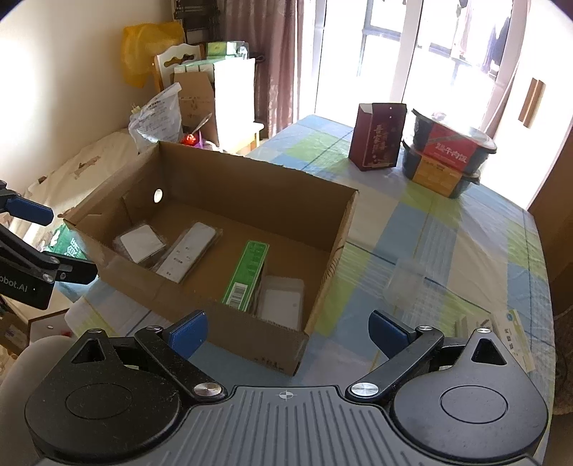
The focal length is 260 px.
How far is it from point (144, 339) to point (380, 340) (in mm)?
102

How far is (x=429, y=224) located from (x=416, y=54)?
1.42 metres

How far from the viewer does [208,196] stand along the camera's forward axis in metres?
0.43

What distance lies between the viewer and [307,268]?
39.2cm

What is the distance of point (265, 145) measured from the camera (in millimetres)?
621

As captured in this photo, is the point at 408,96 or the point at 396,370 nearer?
the point at 396,370

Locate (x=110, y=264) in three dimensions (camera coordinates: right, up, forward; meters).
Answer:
(-0.208, -0.019, 0.269)

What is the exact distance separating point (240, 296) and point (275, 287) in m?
0.08

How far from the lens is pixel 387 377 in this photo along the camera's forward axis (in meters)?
0.06

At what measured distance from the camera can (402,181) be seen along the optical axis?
0.57 meters

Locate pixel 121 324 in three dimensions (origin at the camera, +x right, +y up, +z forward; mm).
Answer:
(-224, -104, 308)

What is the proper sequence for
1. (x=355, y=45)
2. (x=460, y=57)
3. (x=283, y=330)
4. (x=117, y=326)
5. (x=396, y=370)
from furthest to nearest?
(x=355, y=45) > (x=460, y=57) > (x=117, y=326) > (x=283, y=330) > (x=396, y=370)

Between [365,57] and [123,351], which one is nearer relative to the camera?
[123,351]

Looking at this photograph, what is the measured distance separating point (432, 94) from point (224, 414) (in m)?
1.85

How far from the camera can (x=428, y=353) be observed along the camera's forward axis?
0.240 feet

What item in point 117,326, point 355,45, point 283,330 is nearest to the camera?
point 283,330

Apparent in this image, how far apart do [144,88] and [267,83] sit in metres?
0.75

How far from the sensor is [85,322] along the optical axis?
0.983ft

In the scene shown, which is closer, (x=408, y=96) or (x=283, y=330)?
(x=283, y=330)

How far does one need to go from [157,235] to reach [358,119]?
0.47 meters

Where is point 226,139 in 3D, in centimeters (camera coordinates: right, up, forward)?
(-29.0, 54.3, 124.0)

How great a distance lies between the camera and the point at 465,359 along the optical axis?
0.06m

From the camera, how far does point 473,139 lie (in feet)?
1.32
